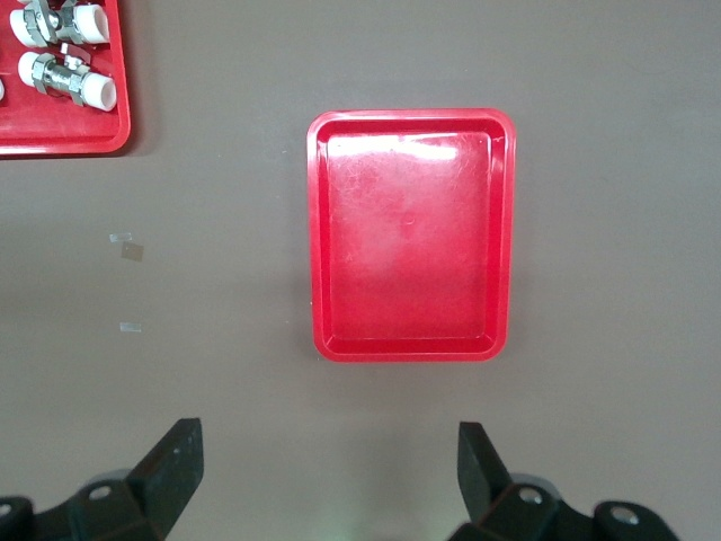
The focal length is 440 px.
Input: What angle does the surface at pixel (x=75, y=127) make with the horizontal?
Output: 2°
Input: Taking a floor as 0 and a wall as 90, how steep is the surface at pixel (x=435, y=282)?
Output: 0°
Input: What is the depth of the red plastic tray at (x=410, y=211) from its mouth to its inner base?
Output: 3.0 centimetres
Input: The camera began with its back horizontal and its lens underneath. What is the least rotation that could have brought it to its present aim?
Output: 11°
